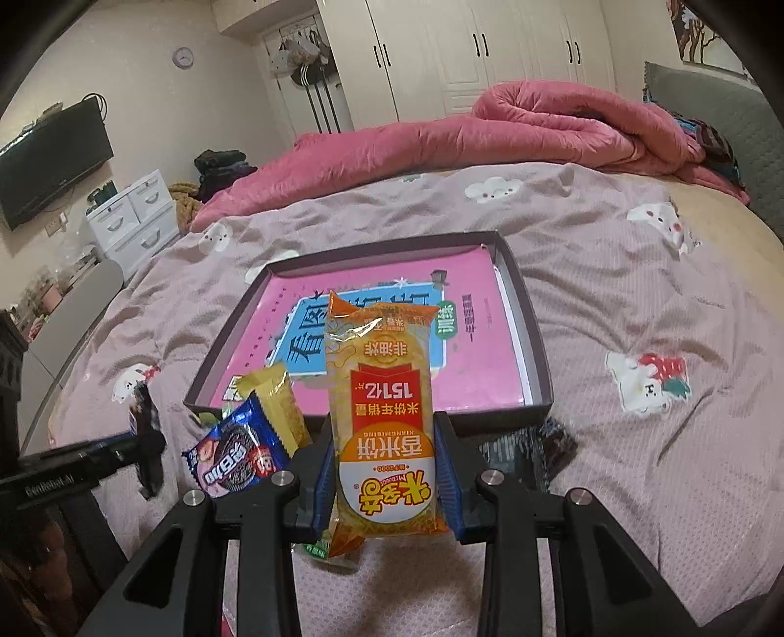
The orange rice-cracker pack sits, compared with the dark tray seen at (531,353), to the left in the photo.
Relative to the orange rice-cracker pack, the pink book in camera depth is farther.
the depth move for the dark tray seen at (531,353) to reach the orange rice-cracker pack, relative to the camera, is closer
